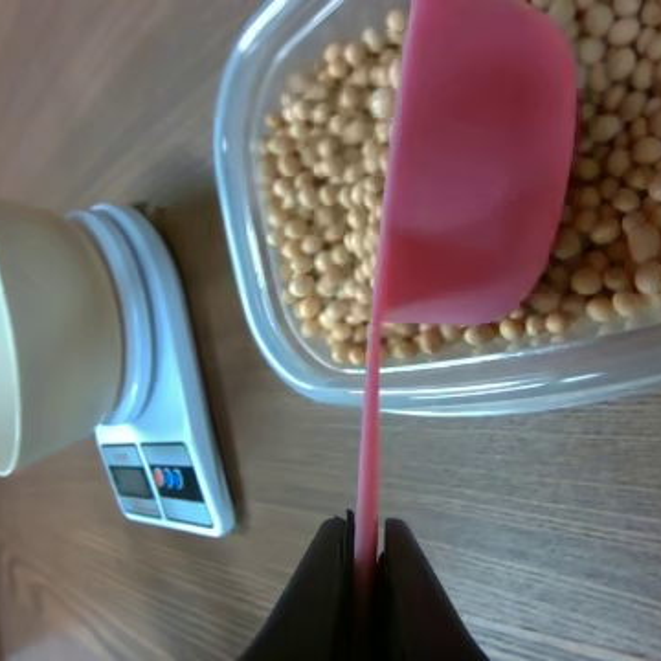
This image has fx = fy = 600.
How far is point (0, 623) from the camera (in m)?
0.966
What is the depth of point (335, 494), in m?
0.290
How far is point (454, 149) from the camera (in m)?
0.106
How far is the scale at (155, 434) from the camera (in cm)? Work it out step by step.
Physical span ≈ 21.5 cm
Edge pixels: (103, 204), (177, 529)
Span in the image = sqrt((177 - 103)^2 + (529 - 204)^2) = 333 px
Depth = focal length * physical span / span in the image = 600 * 21.5 / 333 = 38.7 cm
